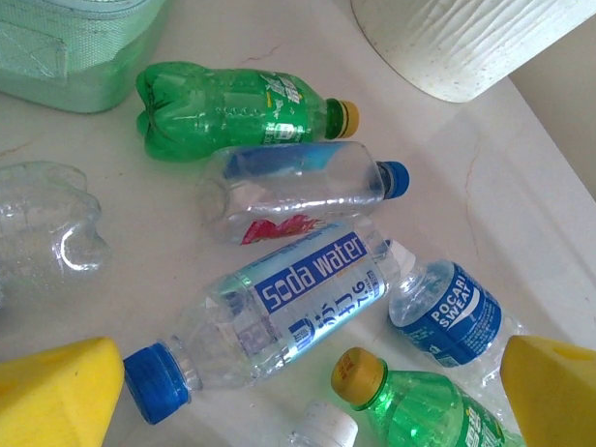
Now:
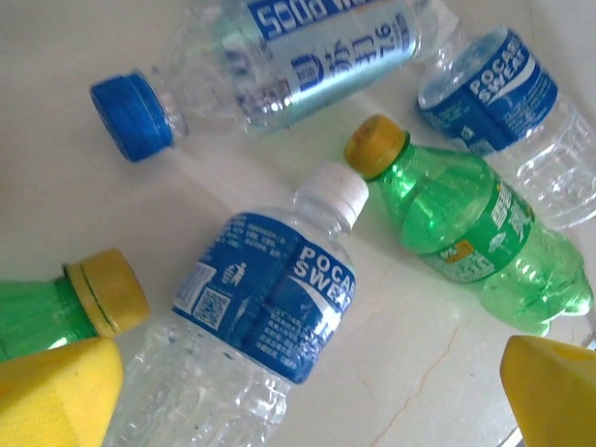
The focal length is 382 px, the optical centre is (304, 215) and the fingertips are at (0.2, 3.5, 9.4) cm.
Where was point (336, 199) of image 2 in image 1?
[330, 443]
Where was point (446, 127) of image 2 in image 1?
[416, 342]
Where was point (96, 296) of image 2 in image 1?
out of view
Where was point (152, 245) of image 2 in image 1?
out of view
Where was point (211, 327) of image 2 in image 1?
out of view
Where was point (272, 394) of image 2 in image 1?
out of view
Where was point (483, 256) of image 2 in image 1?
out of view
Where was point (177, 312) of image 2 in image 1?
out of view
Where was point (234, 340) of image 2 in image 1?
out of view
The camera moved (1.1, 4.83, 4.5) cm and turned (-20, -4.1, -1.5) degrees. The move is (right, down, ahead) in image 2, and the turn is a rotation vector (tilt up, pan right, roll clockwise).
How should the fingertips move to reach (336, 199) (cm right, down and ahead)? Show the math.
Same point in image 1: (330, 443)
Lens distortion: small
Without the rotation = (330, 443) rotated by (20, 4.1, 1.5) degrees = (349, 290)
Disparity in y = 290 - 199 = 91 px
Pixels from centre = 290 - 215 = 75 px
Depth = (focal length × move down - pixels from centre × move ahead) / disparity = (382 × 4.83 - 75 × 4.5) / 91 = (1845.06 - 337.5) / 91 = 1507.56 / 91 = 16.6 cm
Right of the camera = (x - centre x) × depth / focal length = (336 - 304) × 16.6 / 382 = 1.4 cm
Down from the camera = (y - centre y) × depth / focal length = (199 - 215) × 16.6 / 382 = -0.7 cm
Offset = (right, down, depth) - fingertips = (1.4, -0.7, 16.6) - (0.2, 3.5, 9.4) = (1.2, -4.2, 7.2) cm
Between the fingers? no
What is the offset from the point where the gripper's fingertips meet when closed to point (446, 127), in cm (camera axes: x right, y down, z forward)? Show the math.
Same point in image 1: (416, 342)
Lens distortion: small
Without the rotation = (416, 342) rotated by (20, 4.1, 1.5) degrees = (438, 209)
Disparity in y = 209 - 127 = 82 px
Pixels from centre = 209 - 215 = -6 px
Depth = (focal length × move down - pixels from centre × move ahead) / disparity = (382 × 4.83 - (-6) × 4.5) / 82 = (1845.06 - (-27)) / 82 = 1872.06 / 82 = 22.8 cm
Right of the camera = (x - centre x) × depth / focal length = (446 - 304) × 22.8 / 382 = 8.5 cm
Down from the camera = (y - centre y) × depth / focal length = (127 - 215) × 22.8 / 382 = -5.3 cm
Offset = (right, down, depth) - fingertips = (8.5, -5.3, 22.8) - (0.2, 3.5, 9.4) = (8.3, -8.8, 13.4) cm
Between the fingers? no
